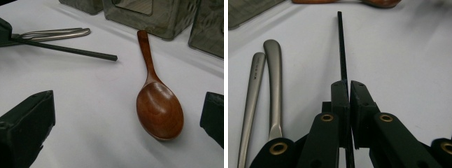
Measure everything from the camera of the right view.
Would the spot at column 298, row 59 be farther from the viewpoint than the spot at column 354, row 92?
Answer: Yes.
Give me the range from the camera to the spot at column 308, row 42.
Answer: Approx. 0.191 meters.
How far apart, point to point, are the spot at column 243, row 155 and the spot at column 317, row 7?
Answer: Approx. 0.217 meters.
